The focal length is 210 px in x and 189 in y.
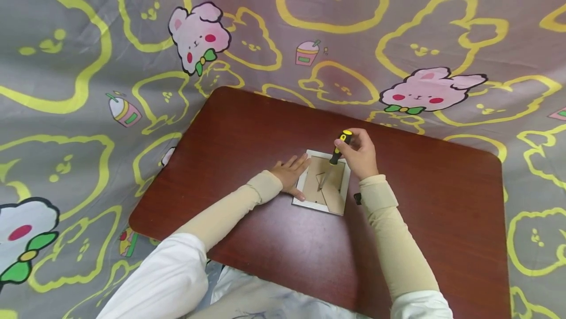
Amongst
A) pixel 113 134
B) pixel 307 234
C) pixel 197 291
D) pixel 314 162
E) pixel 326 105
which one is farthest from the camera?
pixel 326 105

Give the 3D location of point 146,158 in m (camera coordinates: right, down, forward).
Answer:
(-0.362, -0.003, 0.551)

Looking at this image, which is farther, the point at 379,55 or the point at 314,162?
the point at 314,162

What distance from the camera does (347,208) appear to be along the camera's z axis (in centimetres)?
58.2

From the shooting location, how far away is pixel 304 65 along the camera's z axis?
0.551 metres

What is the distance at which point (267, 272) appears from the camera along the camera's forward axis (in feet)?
1.741

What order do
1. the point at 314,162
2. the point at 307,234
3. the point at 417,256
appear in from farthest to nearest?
the point at 314,162
the point at 307,234
the point at 417,256

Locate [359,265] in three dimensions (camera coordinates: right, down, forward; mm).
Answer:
(210, 320, 571)

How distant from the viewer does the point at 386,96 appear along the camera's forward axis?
1.853 ft

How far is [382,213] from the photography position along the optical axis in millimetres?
408

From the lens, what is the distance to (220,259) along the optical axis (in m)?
0.553

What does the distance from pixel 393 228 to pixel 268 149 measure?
16.81 inches

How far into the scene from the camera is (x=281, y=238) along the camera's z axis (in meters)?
0.568

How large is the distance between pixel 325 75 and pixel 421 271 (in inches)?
21.17

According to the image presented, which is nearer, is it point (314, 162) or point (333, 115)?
point (314, 162)

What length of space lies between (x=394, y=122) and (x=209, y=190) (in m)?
0.628

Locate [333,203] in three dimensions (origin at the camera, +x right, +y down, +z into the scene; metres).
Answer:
(0.138, 0.134, 0.575)

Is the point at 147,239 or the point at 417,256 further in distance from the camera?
the point at 147,239

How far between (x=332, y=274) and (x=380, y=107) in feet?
1.737

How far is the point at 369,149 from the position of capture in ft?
1.454

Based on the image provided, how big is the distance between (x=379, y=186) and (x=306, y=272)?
313 millimetres

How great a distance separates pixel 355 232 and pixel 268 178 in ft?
0.994

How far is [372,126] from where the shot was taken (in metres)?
0.712
